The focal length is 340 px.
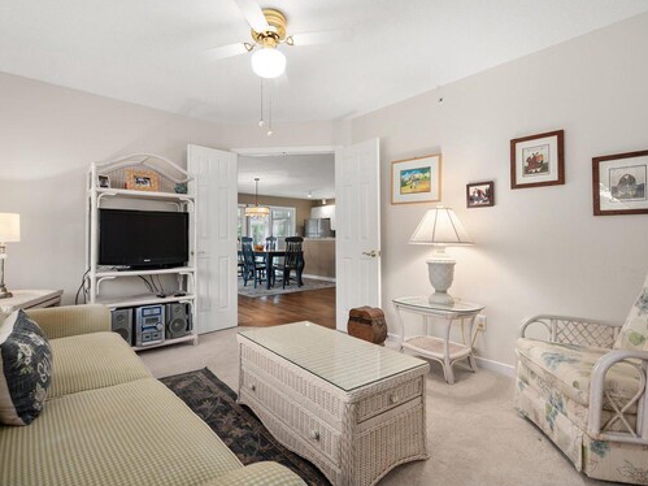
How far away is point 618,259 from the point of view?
242cm

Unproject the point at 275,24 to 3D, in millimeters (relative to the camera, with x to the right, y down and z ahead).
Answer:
(-307, -1360, 2060)

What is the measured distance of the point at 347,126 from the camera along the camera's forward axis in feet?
13.1

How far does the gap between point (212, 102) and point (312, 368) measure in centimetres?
291

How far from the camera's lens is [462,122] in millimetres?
3110

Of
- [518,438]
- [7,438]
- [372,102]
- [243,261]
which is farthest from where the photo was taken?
[243,261]

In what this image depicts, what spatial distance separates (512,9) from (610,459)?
7.98 feet

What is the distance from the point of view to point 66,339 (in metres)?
1.83

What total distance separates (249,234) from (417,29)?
857cm

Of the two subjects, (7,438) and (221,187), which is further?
(221,187)

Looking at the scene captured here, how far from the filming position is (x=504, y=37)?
249 cm

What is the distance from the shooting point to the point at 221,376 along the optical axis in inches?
102

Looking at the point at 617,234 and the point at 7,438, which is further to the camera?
the point at 617,234

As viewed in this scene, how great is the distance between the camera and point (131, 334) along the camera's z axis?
290 cm

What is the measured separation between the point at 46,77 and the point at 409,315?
4.01 metres

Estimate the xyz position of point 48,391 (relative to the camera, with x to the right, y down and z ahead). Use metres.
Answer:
(-1.09, 0.59, 1.28)

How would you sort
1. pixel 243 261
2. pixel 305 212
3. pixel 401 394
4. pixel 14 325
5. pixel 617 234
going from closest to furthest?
pixel 14 325
pixel 401 394
pixel 617 234
pixel 243 261
pixel 305 212

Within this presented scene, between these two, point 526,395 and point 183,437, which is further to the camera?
point 526,395

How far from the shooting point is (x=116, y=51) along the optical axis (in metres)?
2.39

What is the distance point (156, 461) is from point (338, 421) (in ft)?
2.55

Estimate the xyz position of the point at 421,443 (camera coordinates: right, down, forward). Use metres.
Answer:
(0.45, 0.96, 1.76)

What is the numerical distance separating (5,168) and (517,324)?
14.2ft

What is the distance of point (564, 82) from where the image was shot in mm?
2591
